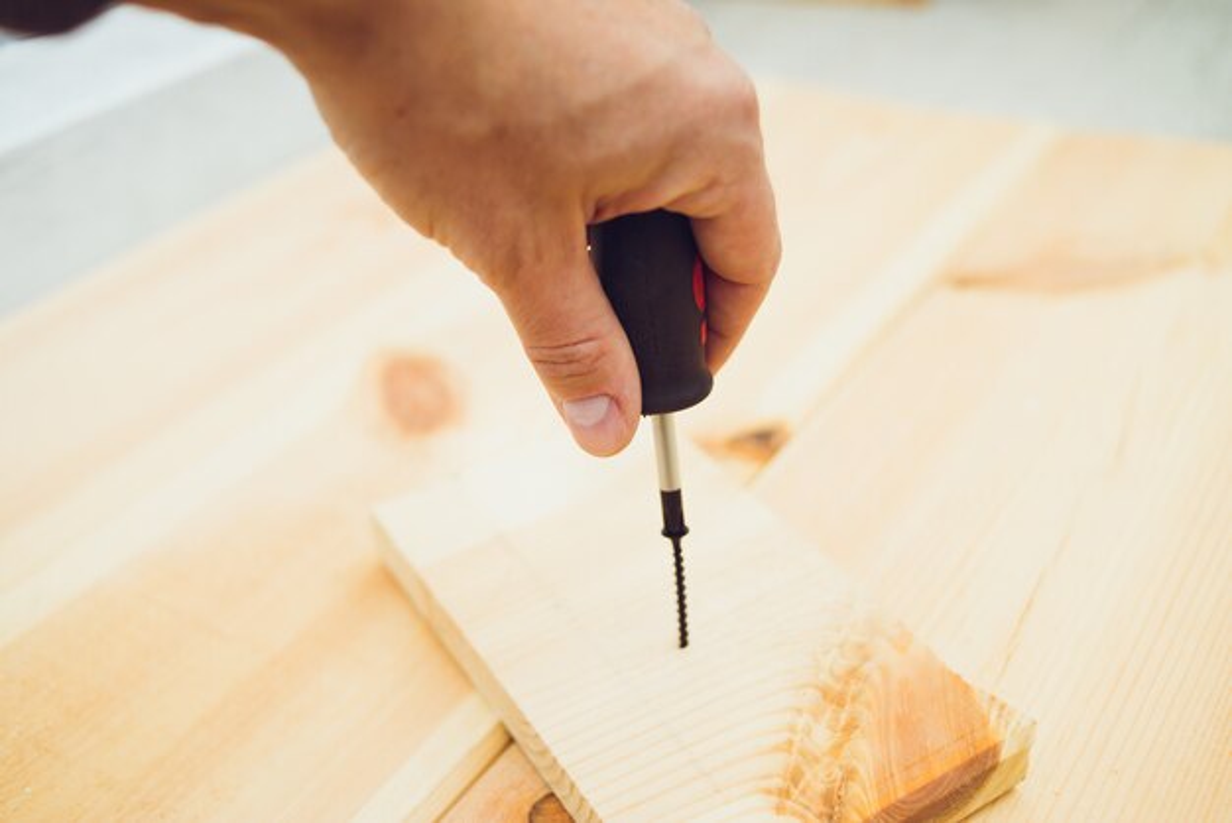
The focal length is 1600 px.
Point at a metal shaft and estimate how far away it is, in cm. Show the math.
Position in the image: (672, 510)
Edges: (662, 414), (685, 644)
Size in pixels = sqrt((685 - 662)^2 + (644 - 414)^2) = 231 px
Physical size: about 3.7 cm
Distance from the camera = focal length * physical size / size in pixels = 1600 * 3.7 / 231 = 25.6 cm
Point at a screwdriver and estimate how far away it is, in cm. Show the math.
Position in the image: (662, 341)
Edges: (646, 215), (685, 644)
Size in pixels = sqrt((685 - 646)^2 + (644 - 215)^2) = 431 px
Physical size: about 6.4 cm
Distance from the camera = focal length * physical size / size in pixels = 1600 * 6.4 / 431 = 23.8 cm
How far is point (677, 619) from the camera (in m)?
0.262
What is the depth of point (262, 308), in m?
0.366
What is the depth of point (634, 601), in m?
0.269
